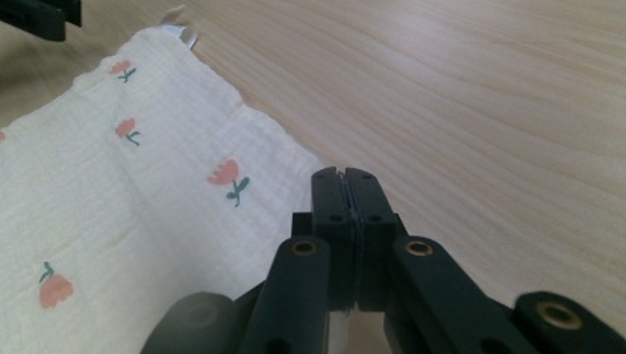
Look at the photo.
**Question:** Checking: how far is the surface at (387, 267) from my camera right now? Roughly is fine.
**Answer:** 3 inches.

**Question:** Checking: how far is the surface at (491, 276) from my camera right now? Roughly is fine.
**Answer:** 5 inches.

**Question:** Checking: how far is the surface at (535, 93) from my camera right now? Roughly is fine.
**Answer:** 6 inches.

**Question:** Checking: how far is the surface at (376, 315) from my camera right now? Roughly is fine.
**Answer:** 4 inches.

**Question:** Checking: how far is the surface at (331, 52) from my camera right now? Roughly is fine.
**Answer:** 8 inches.

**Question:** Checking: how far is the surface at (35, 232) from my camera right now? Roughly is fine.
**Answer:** 7 inches.

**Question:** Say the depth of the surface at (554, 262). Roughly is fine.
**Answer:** 5 inches.

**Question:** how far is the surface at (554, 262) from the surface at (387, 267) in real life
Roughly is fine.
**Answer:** 3 inches.

